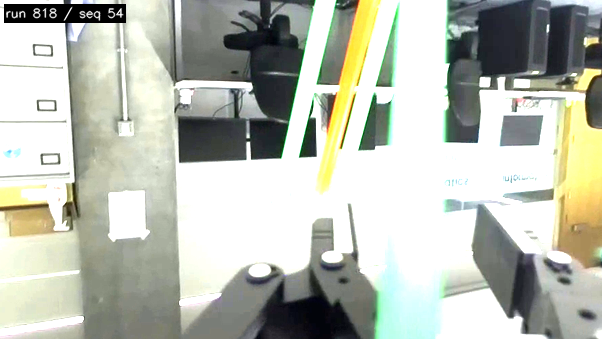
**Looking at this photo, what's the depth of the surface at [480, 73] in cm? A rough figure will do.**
372 cm

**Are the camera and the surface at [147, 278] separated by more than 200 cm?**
Yep

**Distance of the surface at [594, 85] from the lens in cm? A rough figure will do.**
392 cm

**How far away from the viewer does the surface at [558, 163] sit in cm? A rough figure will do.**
491 cm

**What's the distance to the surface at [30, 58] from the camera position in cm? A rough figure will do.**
260 cm

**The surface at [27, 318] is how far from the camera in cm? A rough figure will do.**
314 cm

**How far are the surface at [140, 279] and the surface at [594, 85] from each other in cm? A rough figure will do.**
395 cm

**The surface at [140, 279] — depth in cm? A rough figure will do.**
302 cm

